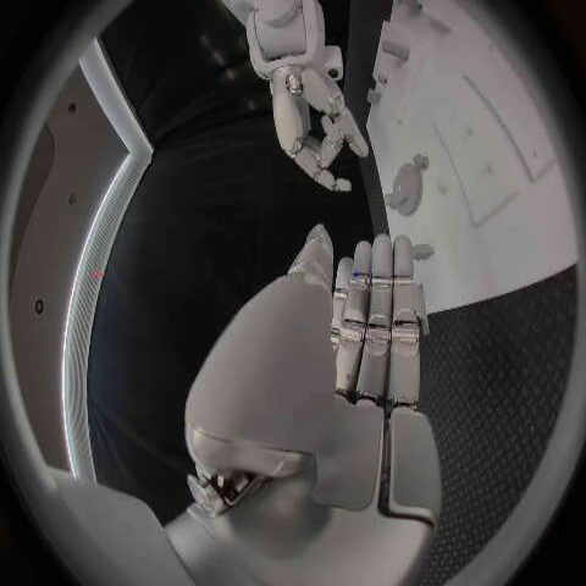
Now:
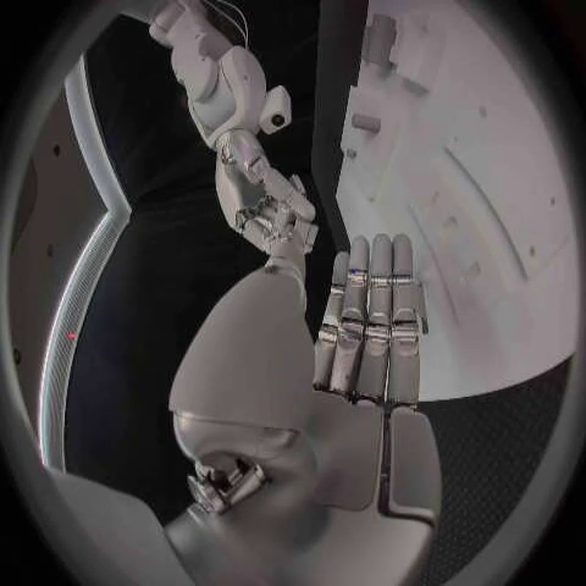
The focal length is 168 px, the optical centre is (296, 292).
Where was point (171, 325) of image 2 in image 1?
[195, 251]
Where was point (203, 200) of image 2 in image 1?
[226, 134]
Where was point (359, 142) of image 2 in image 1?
[390, 69]
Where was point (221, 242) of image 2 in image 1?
[245, 172]
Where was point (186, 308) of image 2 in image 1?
[210, 234]
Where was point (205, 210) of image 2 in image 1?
[228, 143]
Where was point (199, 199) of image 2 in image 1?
[222, 133]
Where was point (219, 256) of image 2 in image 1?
[243, 185]
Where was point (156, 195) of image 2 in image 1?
[176, 134]
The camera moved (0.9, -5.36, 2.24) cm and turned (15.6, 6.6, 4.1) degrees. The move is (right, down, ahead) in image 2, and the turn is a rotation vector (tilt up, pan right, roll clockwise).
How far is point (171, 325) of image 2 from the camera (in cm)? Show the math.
Same point in image 1: (195, 251)
Lens distortion: too large to triangulate
Depth ≈ 64.2 cm
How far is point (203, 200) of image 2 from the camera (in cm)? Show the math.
Same point in image 1: (226, 134)
Lens distortion: too large to triangulate
Depth ≈ 104.3 cm
